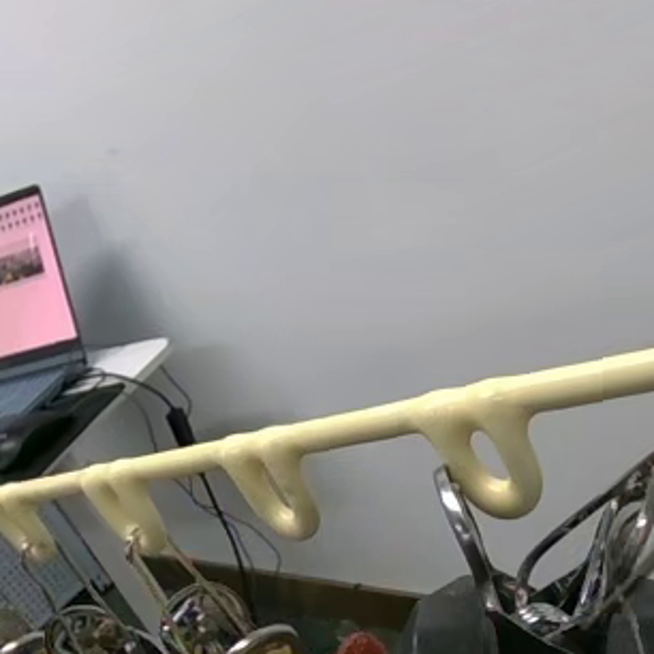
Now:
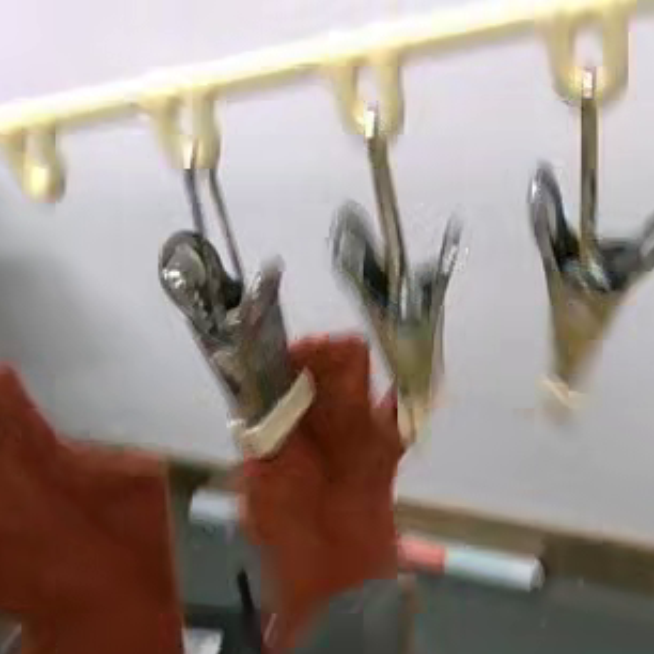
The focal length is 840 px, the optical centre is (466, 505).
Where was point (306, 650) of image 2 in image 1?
on the gripper
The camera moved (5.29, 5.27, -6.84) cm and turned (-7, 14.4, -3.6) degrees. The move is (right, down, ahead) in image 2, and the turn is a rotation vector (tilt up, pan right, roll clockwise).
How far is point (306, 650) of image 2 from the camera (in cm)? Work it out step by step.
In image 1: it moves with the camera, so can't triangulate
Depth by eye ≈ 8.0 cm
